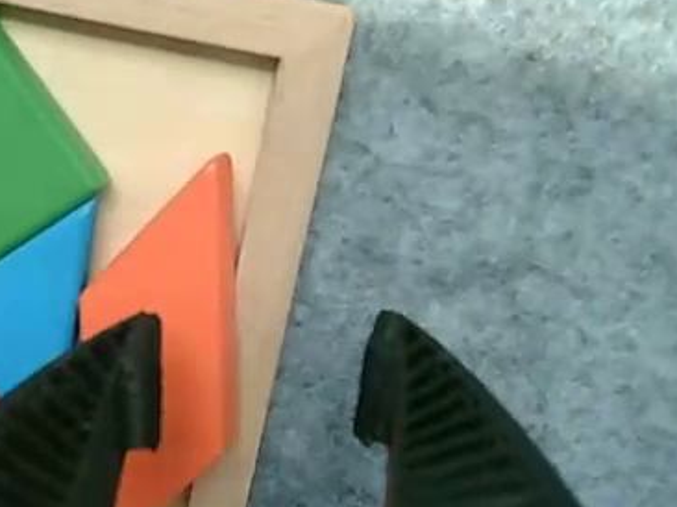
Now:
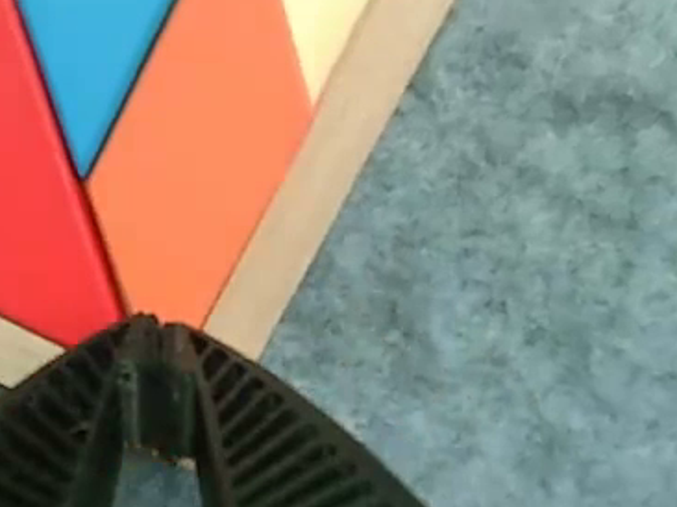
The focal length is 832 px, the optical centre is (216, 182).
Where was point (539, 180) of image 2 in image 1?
hidden
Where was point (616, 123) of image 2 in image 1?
[493, 282]
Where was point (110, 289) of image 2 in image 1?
out of view
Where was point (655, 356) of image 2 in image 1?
[590, 461]
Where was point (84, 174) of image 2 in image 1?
hidden
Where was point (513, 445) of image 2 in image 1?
out of view
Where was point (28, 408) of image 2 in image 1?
on the gripper
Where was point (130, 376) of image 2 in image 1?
on the gripper
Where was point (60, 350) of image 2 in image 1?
out of view
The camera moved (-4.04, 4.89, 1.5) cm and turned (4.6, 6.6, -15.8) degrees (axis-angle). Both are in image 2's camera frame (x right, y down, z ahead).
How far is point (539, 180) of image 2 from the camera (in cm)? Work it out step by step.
In image 1: hidden, so can't triangulate
Depth by eye ≈ 13.4 cm
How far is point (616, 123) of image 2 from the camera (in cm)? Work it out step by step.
In image 1: (493, 282)
Lens distortion: small
Without the rotation = (493, 282) rotated by (-4.6, -6.6, 15.8) degrees = (349, 404)
Disparity in y = 404 − 123 = 281 px
Pixels from centre = 404 − 182 = 222 px
Depth = (focal length × move down − pixels from centre × move ahead) / disparity = (832 × 4.89 − 222 × 1.5) / 281 = (4068.48 − 333) / 281 = 3735.48 / 281 = 13.3 cm
